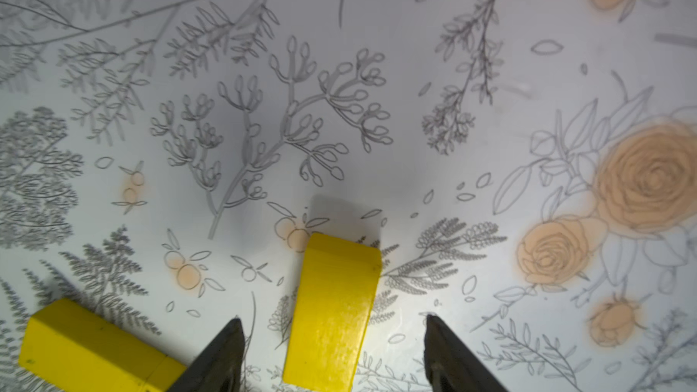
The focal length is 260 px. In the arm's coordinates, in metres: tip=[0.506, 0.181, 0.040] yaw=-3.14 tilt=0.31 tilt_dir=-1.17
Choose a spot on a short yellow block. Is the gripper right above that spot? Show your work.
Short yellow block: pixel (336, 271)
Going straight down, the gripper lands at: (336, 314)
Error right in the picture ≈ 0.001 m
Error up in the picture ≈ 0.017 m
Picture right, in the arm's axes = (cos(yaw), sin(yaw)) = (cos(-3.14), sin(-3.14)) = (-1.000, -0.002)
Picture up, in the arm's axes = (-sin(yaw), cos(yaw)) = (0.002, -1.000)
Move = error right × picture right + error up × picture up = 0.001 × (-1.000, -0.002) + 0.017 × (0.002, -1.000) = (-0.001, -0.017) m
Goal = tip + move = (0.506, 0.181) + (-0.001, -0.017) = (0.505, 0.164) m
Length of the move = √((-0.001)² + (-0.017)²) = 0.017 m
Lined up (within 0.02 m)? 0.017 < 0.02, so yes
